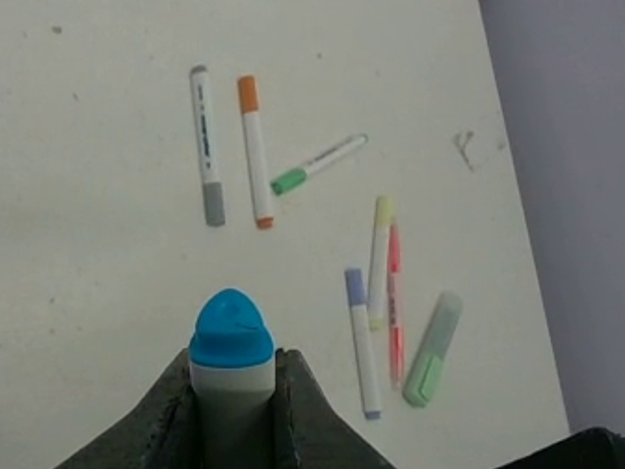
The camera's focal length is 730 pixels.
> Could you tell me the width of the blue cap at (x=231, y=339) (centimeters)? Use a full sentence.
The width of the blue cap at (x=231, y=339) is 1.1 cm.
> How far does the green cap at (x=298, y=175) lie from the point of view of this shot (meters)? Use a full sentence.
In camera coordinates, the green cap at (x=298, y=175) has a depth of 0.593 m.
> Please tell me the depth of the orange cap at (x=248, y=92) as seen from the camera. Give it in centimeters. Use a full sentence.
The distance between the lens and the orange cap at (x=248, y=92) is 57.7 cm.
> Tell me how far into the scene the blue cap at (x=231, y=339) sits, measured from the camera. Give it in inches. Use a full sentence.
From where the picture was taken, the blue cap at (x=231, y=339) is about 4.5 in away.
